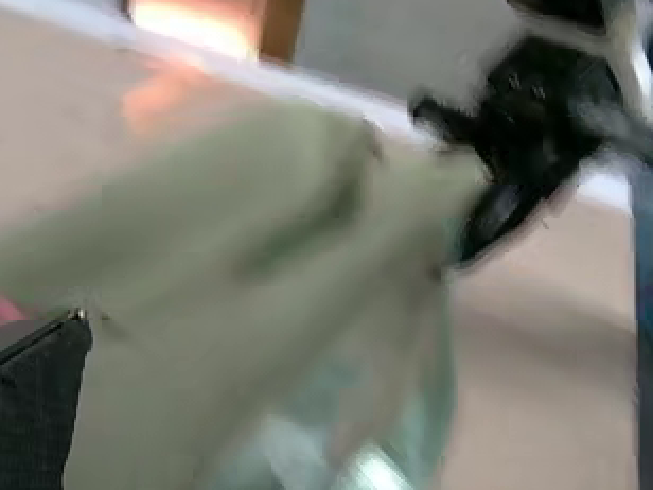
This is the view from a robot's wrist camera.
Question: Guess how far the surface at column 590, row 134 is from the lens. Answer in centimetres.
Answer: The surface at column 590, row 134 sits about 32.0 cm away.

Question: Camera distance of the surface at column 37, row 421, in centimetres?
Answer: That's 8.4 cm.

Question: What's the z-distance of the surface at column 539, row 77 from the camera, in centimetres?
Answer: 32.1 cm from the camera.

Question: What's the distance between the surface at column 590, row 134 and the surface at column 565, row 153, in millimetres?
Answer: Looks like 12 mm.

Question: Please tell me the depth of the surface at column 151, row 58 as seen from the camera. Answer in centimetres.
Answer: Depth: 77.9 cm.

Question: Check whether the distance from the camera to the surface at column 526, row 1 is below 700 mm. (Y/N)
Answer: Y

